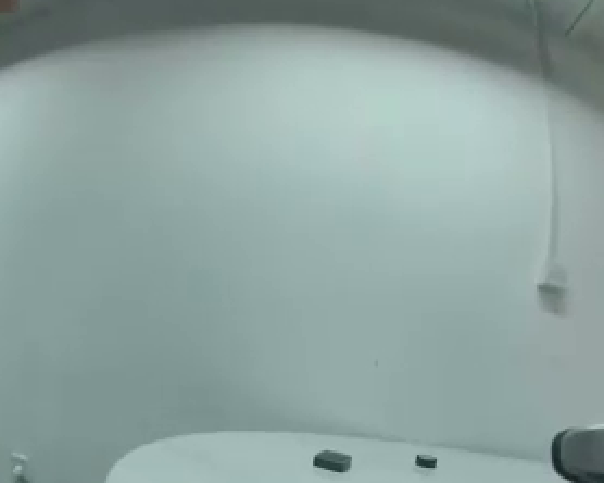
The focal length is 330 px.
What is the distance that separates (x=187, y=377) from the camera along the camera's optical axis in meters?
0.926

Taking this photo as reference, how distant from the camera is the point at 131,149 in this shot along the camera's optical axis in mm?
1226

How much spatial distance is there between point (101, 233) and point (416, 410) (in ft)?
3.898

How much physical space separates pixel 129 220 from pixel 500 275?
122.2 centimetres

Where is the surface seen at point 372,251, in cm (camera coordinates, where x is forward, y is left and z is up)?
(98.6, -20.8, -2.4)

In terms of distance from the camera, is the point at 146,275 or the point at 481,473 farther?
the point at 146,275

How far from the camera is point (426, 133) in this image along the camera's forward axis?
43.82 inches

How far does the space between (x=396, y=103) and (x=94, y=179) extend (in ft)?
3.570

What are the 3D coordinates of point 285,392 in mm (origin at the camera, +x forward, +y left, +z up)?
(873, 58, -421)

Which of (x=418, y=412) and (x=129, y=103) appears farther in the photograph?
(x=129, y=103)

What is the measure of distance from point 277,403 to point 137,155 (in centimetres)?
98.5

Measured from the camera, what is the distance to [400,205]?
3.373 ft

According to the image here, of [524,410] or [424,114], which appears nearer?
[524,410]

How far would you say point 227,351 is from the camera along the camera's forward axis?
0.936 metres

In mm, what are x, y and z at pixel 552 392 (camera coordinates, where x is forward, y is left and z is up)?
(777, -803, -430)

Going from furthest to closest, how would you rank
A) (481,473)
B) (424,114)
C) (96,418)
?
1. (424,114)
2. (96,418)
3. (481,473)

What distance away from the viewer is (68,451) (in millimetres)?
890

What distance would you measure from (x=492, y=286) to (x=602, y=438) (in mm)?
943

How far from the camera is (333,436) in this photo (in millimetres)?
773

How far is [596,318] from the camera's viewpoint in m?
0.846

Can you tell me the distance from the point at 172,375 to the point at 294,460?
1.738 feet

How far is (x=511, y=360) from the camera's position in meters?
0.830

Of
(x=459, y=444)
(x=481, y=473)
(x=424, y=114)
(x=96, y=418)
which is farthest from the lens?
(x=424, y=114)
